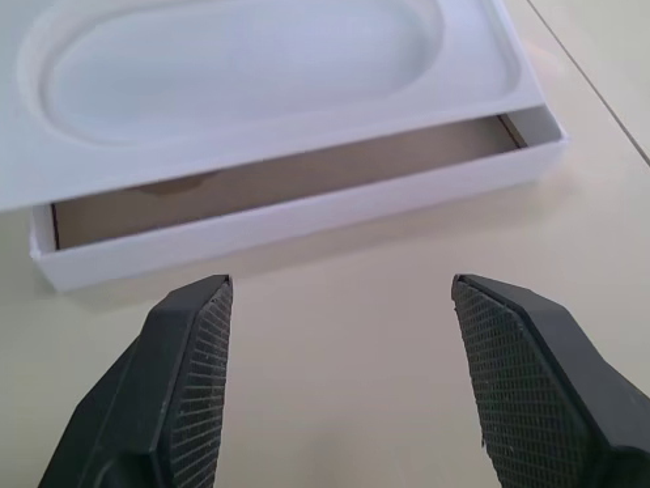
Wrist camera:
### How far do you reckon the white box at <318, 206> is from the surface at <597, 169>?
12 centimeters

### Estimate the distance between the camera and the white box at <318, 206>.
17 centimeters

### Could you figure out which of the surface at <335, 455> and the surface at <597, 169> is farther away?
The surface at <597, 169>

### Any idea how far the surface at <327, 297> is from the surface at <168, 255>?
5 centimeters

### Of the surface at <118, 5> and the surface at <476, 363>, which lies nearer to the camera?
The surface at <476, 363>

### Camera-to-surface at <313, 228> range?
17 centimeters

